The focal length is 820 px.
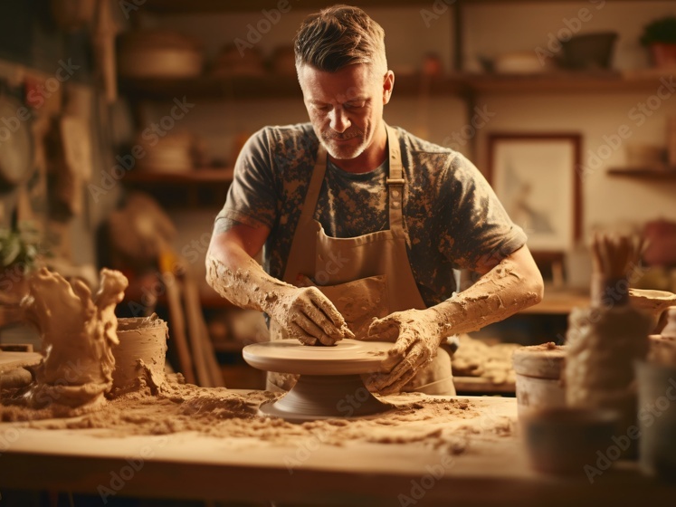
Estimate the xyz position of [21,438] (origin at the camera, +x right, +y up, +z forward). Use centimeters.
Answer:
(-75, -44, 197)

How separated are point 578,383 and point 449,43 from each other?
4.34 meters

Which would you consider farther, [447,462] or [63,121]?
[63,121]

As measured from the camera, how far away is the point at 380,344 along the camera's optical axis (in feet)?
7.61

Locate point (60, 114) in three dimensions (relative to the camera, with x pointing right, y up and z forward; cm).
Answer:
(-171, 86, 514)

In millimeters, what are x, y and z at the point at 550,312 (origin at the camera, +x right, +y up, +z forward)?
(1294, -361, 4906)

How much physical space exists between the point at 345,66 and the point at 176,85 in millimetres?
3556

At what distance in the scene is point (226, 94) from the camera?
6.00 metres

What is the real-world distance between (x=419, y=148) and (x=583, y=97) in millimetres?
2971

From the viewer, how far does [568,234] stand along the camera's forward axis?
5505mm

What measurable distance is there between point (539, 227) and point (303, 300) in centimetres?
356

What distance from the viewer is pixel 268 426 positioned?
203 cm

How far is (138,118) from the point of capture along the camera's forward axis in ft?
20.1

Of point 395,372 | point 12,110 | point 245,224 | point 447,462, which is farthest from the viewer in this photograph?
point 12,110

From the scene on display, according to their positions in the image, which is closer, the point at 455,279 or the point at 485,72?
the point at 455,279

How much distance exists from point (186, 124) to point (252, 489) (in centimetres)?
478

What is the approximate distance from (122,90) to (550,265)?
331 cm

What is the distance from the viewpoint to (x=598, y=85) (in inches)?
210

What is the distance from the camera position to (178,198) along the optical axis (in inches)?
243

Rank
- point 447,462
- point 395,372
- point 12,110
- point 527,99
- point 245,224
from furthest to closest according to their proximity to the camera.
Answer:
1. point 527,99
2. point 12,110
3. point 245,224
4. point 395,372
5. point 447,462

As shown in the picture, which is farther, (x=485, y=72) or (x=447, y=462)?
(x=485, y=72)

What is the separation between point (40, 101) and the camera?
4.98m

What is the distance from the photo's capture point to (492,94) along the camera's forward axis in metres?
5.61
